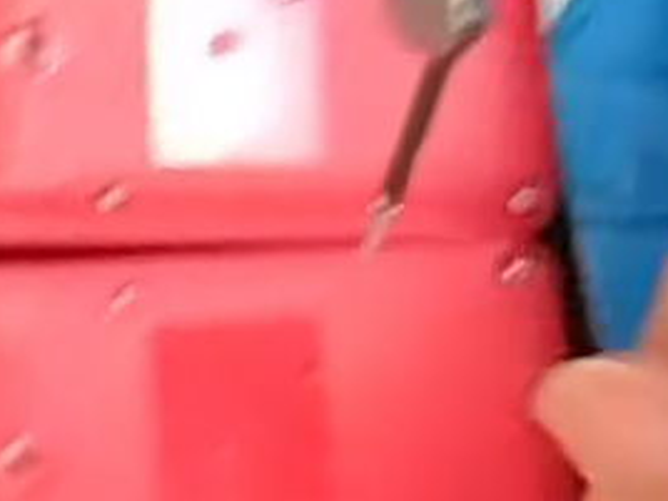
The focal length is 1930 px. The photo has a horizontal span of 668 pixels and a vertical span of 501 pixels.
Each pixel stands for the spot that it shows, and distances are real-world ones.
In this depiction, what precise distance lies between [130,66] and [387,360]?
61 mm

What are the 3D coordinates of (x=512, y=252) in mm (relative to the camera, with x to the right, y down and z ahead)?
(27, 0, 295)

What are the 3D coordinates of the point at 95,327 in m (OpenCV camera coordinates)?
(-0.035, 0.011, 0.284)

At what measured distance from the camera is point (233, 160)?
0.974ft

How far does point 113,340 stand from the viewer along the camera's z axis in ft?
0.93

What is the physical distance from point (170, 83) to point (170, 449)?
0.192ft

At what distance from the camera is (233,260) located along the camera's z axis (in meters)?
0.29

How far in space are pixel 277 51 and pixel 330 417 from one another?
59 mm

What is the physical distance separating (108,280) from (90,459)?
2.8 centimetres

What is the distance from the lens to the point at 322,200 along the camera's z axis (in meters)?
0.29

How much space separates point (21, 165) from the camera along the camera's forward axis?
29.3 cm

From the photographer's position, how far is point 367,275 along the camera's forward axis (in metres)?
0.29

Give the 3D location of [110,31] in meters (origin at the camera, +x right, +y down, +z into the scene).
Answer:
(-0.035, -0.034, 0.302)

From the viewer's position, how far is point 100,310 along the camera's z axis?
0.29m

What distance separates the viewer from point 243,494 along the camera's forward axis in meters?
0.28

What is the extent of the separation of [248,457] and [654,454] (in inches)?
3.11

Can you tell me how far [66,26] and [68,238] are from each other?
0.04 meters

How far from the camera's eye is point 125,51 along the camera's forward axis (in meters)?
0.30
